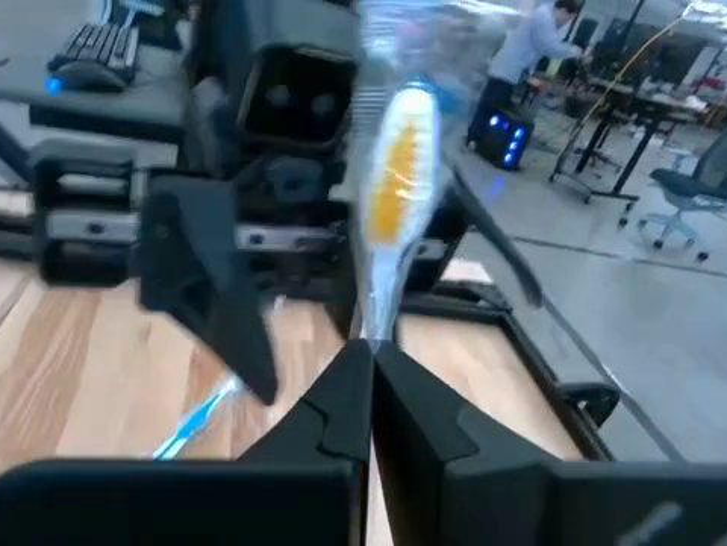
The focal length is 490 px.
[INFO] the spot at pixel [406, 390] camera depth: 8 centimetres
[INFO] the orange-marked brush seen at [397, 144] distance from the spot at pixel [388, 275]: 3 centimetres
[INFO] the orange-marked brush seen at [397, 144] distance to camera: 11 centimetres
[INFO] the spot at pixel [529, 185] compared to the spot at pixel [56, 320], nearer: the spot at pixel [56, 320]
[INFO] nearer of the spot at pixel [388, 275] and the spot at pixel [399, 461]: the spot at pixel [399, 461]
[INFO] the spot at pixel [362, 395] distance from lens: 8 centimetres
